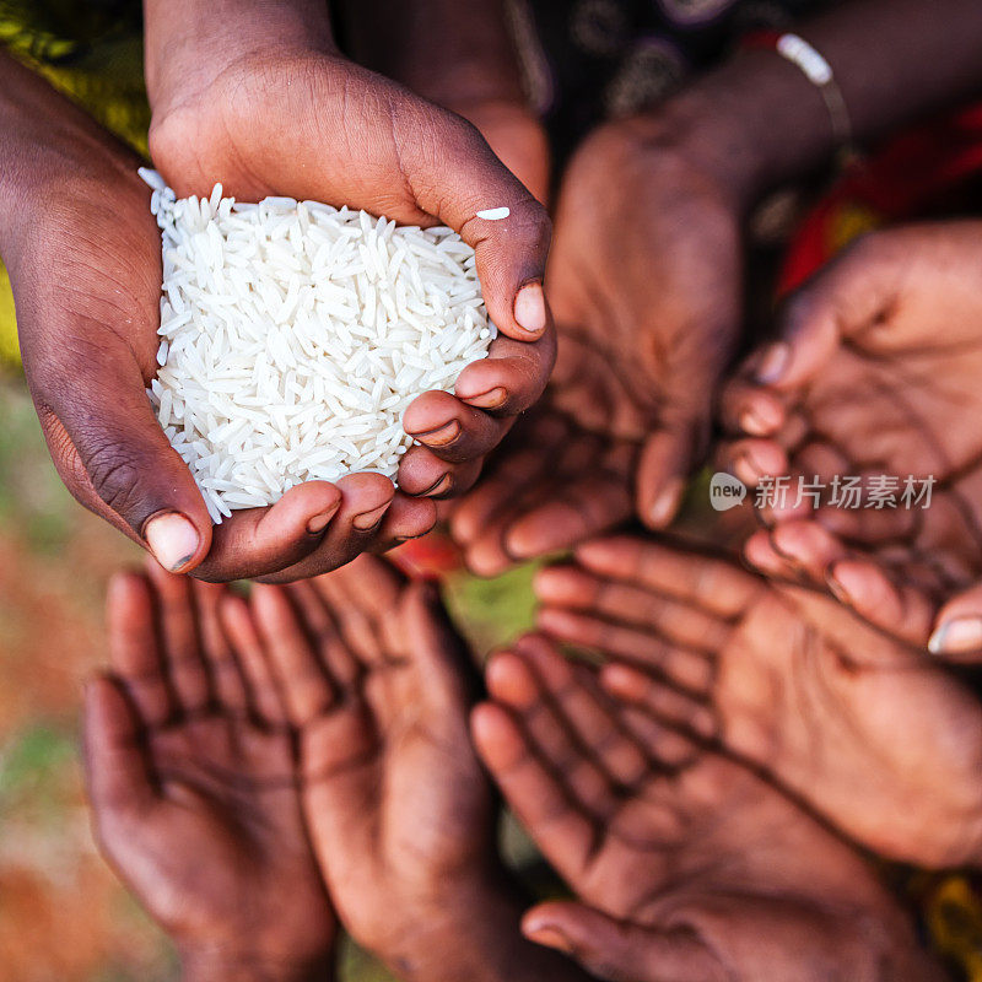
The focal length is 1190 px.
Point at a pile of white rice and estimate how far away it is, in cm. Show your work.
Location: (302, 339)
Endpoints: (150, 393), (476, 275)
Size in pixels = sqrt((476 - 150)^2 + (393 - 275)^2) = 347 px
Actual size ≈ 9.3 cm
Depth = focal length * actual size / size in pixels = 1190 * 9.3 / 347 = 31.9 cm
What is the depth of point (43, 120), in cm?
33.1
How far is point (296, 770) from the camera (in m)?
0.390
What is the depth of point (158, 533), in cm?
27.4
